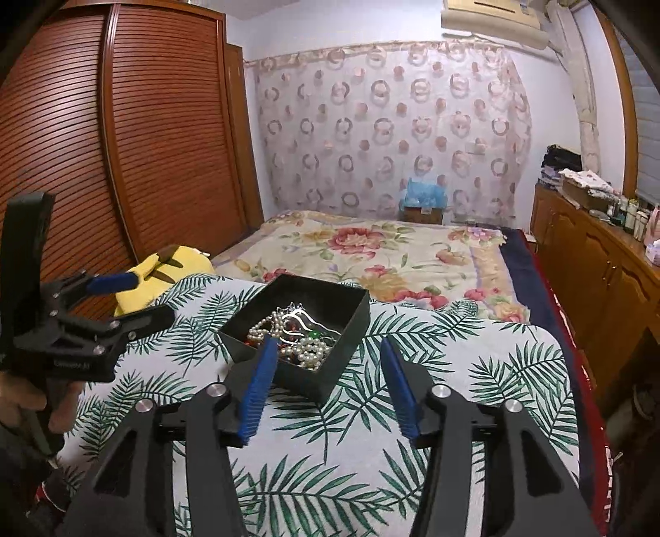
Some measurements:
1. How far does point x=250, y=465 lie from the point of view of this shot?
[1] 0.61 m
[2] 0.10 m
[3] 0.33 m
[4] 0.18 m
4
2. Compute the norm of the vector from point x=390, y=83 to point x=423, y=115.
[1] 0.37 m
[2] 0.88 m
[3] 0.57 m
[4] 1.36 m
1
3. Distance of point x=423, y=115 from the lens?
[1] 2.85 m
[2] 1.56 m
2
